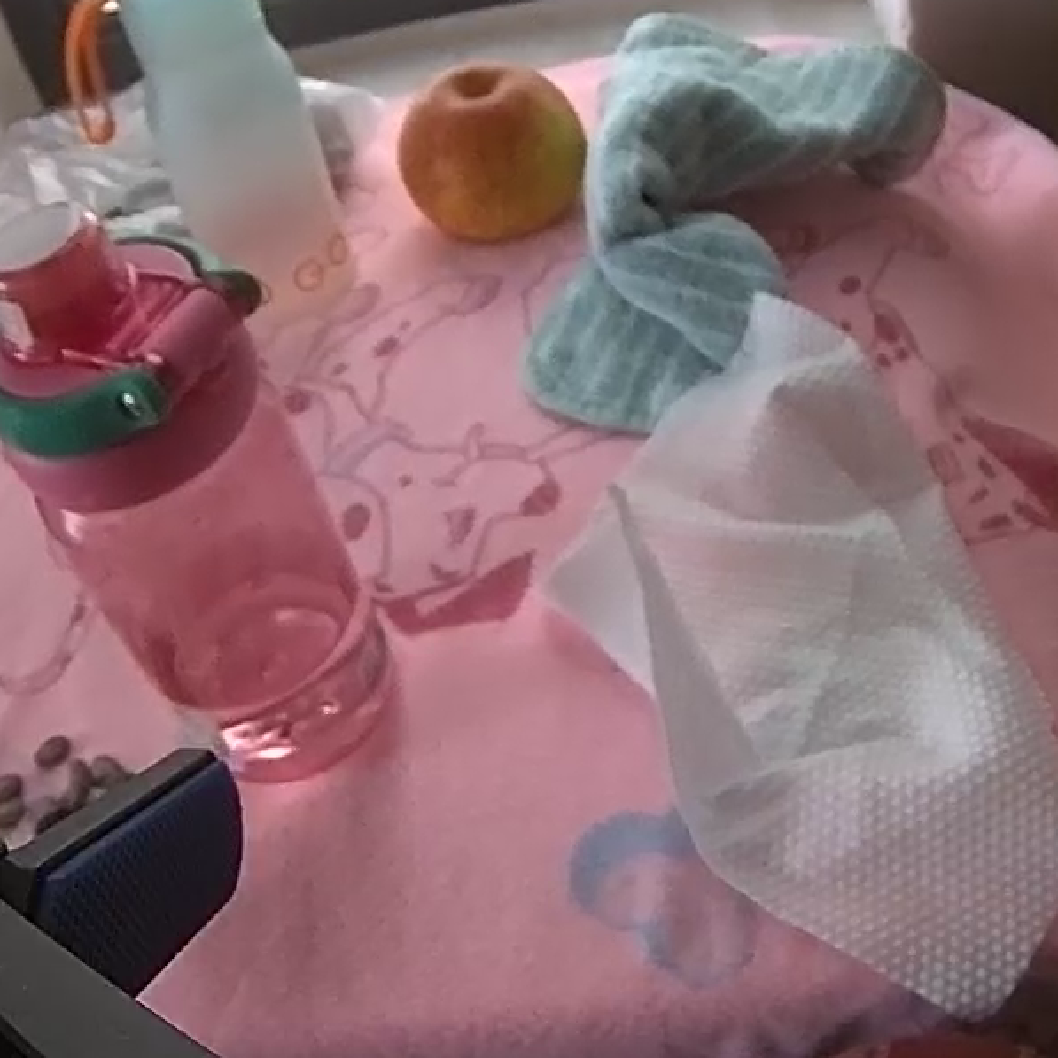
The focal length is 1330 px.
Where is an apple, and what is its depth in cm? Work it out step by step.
Location: (493, 147)
Edges: (490, 62), (490, 245)
Apparent size = 245 − 62 = 183 px
Real size ≈ 8.1 cm
Distance = focal length × real size / apparent size = 1330 × 8.1 / 183 = 58.9 cm
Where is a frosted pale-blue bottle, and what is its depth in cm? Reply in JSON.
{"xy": [224, 130], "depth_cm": 48.3}
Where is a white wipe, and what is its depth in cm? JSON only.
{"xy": [828, 661], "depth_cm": 38.9}
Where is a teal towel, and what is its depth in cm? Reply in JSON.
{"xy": [699, 266], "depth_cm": 47.6}
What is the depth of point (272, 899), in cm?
36.2
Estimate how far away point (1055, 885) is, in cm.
33.2
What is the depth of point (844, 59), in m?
0.55
